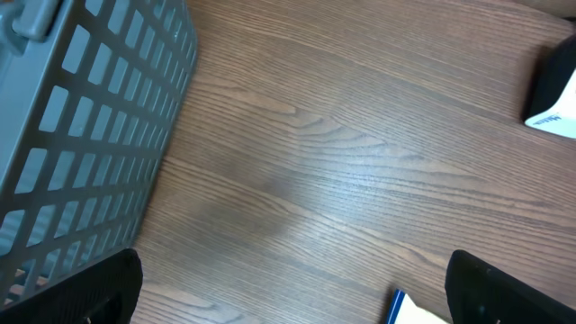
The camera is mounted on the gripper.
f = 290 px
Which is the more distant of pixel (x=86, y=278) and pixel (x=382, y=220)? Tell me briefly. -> The farther one is pixel (x=382, y=220).
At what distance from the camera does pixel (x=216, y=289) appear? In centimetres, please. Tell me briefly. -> 39.0 centimeters or so.
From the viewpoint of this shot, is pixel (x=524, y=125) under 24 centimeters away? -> No.
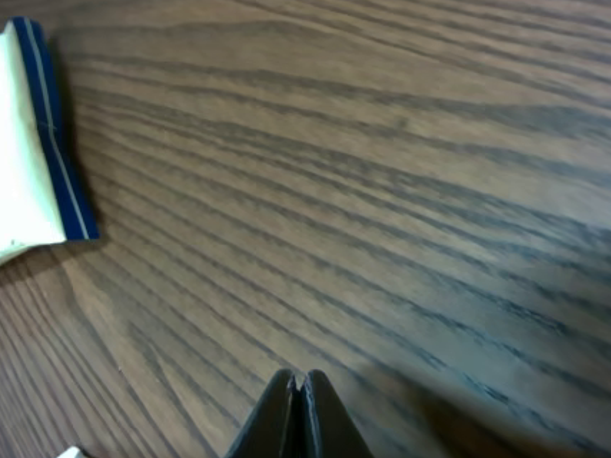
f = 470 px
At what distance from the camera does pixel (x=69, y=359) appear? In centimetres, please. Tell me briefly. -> 17.5 centimeters or so.
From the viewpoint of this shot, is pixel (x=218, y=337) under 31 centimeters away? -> Yes.
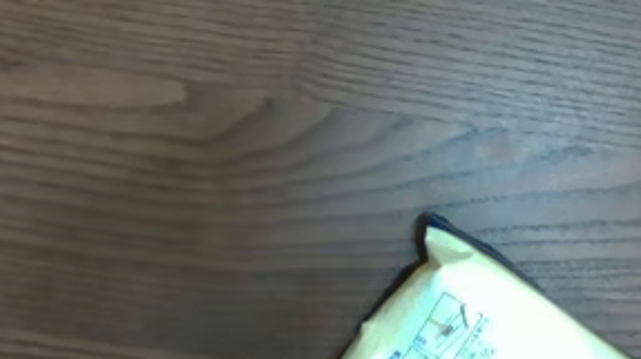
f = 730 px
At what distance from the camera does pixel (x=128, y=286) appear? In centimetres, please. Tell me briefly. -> 34.4 centimeters or so.
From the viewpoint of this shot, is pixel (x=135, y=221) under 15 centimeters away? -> No.
